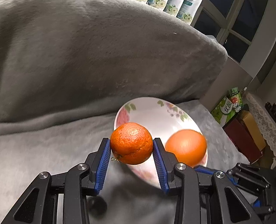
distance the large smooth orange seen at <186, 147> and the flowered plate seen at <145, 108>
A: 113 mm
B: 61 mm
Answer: A
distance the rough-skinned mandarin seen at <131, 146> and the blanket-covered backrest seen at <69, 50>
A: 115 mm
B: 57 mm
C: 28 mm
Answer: A
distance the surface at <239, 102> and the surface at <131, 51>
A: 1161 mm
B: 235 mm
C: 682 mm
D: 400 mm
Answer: C
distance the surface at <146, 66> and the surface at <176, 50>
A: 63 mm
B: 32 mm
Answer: A
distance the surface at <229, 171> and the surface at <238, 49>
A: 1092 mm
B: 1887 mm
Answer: B
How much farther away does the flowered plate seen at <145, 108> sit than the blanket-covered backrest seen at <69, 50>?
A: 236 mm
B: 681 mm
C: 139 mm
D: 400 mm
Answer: C
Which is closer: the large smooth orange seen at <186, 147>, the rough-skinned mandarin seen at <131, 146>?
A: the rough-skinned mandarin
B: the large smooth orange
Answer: A
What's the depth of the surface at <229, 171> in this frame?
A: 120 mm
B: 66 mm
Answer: A
